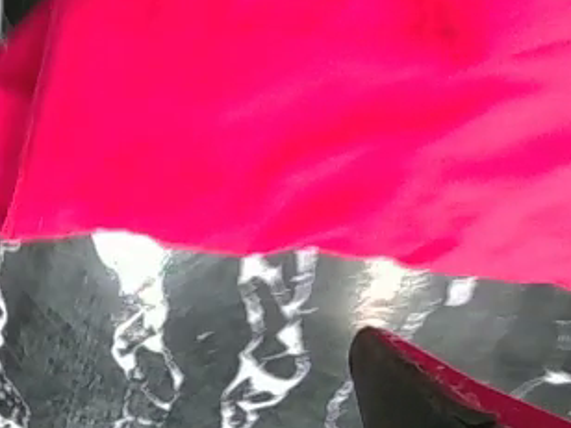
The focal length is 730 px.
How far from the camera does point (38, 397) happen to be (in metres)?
0.25

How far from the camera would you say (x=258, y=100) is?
0.23 m

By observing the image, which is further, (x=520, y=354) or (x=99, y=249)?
(x=520, y=354)

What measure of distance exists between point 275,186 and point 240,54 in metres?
0.04

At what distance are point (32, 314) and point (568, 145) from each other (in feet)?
0.63

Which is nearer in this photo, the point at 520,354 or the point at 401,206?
the point at 401,206

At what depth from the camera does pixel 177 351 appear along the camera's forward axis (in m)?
0.26

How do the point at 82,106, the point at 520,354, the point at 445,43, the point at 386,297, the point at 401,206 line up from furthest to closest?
the point at 520,354 → the point at 386,297 → the point at 401,206 → the point at 445,43 → the point at 82,106

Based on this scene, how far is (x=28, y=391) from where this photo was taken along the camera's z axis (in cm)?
24.9

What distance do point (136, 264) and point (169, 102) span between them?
0.06 metres

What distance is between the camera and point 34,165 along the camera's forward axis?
0.659ft

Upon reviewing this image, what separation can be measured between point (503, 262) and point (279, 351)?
0.286 ft

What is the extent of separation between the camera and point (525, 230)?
274mm

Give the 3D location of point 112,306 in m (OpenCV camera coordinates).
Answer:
(-0.061, 0.033, 0.247)

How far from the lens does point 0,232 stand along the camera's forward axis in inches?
8.65

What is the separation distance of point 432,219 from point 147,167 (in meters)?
0.10

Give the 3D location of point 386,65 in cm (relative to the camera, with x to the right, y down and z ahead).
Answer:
(2.9, -4.4, 22.8)

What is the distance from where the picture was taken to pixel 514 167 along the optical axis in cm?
26.1

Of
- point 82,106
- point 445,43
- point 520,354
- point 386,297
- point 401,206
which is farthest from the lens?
point 520,354

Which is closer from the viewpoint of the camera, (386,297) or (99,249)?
(99,249)

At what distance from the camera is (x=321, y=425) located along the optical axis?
294mm

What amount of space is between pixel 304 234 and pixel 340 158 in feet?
0.09

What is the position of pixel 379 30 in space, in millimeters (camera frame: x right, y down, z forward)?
(26, -54, 222)
